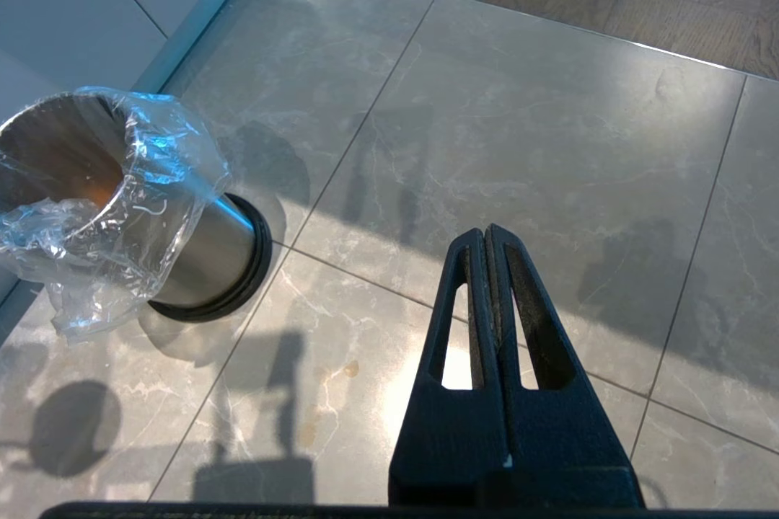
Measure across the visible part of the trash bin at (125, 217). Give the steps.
Actual span ≈ 23.9 cm
Endpoints: (111, 90), (136, 308)
Span in pixels = √((136 − 111)² + (308 − 90)²) = 219 px
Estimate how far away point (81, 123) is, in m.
0.524
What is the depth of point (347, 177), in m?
0.752
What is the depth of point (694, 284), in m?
0.644
